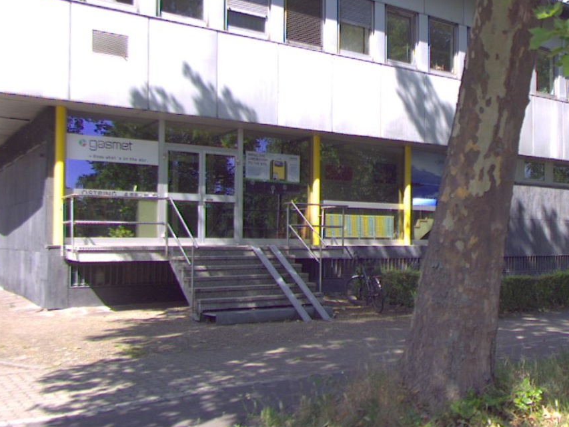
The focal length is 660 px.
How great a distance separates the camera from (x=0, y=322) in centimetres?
1227

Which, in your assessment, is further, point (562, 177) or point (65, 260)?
point (562, 177)

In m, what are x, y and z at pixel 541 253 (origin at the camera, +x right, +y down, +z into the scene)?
(8.36, 1.25, 20.63)

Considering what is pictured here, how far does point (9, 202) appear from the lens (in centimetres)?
1807

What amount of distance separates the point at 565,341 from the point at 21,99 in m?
10.8

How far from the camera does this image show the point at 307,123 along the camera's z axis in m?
15.9

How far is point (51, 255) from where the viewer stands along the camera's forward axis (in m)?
13.6

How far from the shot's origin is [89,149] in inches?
565

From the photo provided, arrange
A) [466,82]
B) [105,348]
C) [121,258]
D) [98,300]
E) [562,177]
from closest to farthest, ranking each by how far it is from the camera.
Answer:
[466,82]
[105,348]
[121,258]
[98,300]
[562,177]

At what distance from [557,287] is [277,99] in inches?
295

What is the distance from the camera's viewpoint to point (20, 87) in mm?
13007

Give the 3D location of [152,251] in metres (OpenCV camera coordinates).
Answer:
(-2.53, 0.73, 13.38)

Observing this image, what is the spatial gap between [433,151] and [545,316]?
778 cm

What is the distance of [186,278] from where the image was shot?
12.6 m

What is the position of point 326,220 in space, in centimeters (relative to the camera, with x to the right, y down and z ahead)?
(112, 18, 1719)

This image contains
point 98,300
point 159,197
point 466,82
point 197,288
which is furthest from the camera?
point 159,197

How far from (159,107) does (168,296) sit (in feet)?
12.7

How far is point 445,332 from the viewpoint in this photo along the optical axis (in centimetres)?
1019

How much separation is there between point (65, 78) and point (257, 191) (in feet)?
16.8

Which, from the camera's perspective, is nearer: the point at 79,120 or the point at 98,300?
the point at 98,300

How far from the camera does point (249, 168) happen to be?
1610cm

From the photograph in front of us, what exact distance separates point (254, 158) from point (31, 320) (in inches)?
241

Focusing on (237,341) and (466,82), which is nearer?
(466,82)
